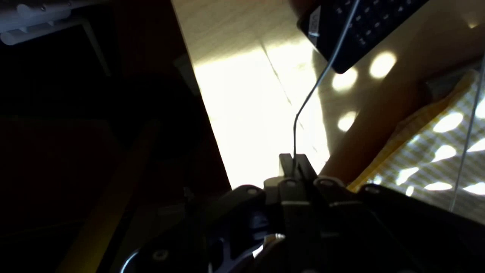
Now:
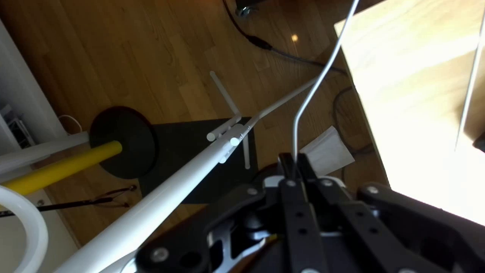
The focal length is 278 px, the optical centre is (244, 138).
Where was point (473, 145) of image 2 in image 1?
[297, 25]
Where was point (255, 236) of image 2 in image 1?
moved
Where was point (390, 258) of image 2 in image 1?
on the gripper
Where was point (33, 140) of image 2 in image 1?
out of view
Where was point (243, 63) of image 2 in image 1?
out of view
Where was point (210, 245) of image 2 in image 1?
on the gripper
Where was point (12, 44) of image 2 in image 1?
out of view
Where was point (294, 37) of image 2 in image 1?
out of view
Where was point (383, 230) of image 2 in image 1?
on the gripper
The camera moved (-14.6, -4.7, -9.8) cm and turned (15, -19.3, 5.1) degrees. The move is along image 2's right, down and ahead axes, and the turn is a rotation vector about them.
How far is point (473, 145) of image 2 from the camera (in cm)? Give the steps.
Same point in image 1: (297, 25)
Lens distortion: small
With the camera's turn undone = (297, 25) rotated by (-15, 19.3, -5.1) degrees = (389, 87)
Disparity in x = 389 - 473 = -84 px
Pixels from centre = 389 - 244 = 145 px
Depth = (focal length × move right - pixels from centre × move ahead) / disparity = (278 × (-14.6) - 145 × (-9.8)) / (-84) = (-4058.8 - (-1421)) / (-84) = -2637.8 / (-84) = 31.4 cm
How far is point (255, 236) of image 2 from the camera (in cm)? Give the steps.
Same point in image 1: it moved, so can't triangulate
Estimated depth ≈ 12.2 cm
